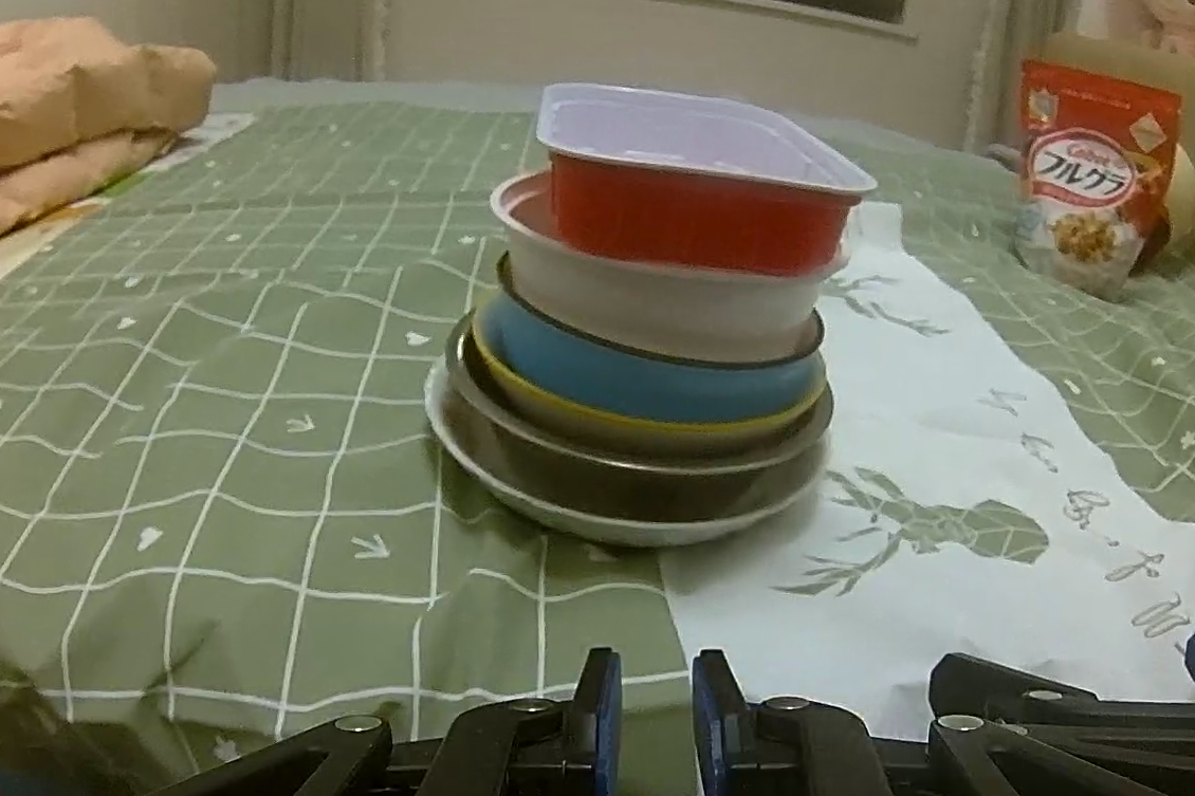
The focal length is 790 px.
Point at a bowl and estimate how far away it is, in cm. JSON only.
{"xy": [678, 312], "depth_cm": 27.6}
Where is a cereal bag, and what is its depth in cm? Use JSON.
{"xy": [1101, 135], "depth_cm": 72.1}
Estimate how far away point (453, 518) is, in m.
0.32
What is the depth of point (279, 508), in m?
0.31
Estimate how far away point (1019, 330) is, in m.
0.60
